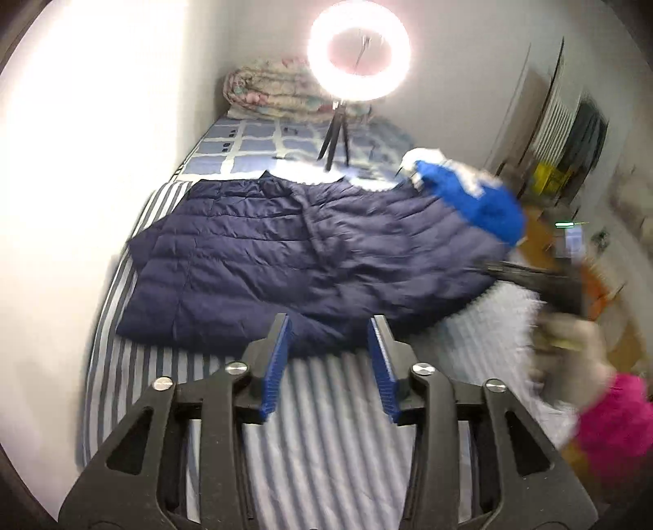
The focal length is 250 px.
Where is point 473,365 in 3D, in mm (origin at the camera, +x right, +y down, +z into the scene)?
(228, 168, 316)

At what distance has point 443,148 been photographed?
1.69m

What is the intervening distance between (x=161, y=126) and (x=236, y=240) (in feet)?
1.22

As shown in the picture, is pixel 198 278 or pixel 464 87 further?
pixel 464 87

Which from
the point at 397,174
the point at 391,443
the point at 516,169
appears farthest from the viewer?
the point at 516,169

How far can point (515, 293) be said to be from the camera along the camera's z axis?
1.516ft

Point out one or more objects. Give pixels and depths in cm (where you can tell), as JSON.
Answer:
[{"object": "striped bed", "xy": [327, 428], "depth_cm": 21.7}, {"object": "rolled floral quilt", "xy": [269, 90], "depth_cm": 88.5}, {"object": "navy quilted jacket", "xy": [286, 249], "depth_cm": 38.4}, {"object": "white wall", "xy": [82, 163]}, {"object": "lit ring light", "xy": [359, 53]}]

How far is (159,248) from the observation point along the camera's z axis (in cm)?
31.5

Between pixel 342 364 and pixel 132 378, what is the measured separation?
25.7 cm

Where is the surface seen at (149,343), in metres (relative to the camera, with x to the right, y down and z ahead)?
(-0.214, 0.103, 0.231)

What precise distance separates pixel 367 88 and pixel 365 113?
560 mm

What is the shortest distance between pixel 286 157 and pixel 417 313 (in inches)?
24.67

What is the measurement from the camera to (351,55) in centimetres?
46.7

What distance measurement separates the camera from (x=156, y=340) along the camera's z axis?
233 mm

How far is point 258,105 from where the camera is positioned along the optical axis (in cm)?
92.3

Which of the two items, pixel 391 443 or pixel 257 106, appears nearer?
pixel 391 443

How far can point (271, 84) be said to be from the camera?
86.7 cm

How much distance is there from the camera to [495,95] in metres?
1.41
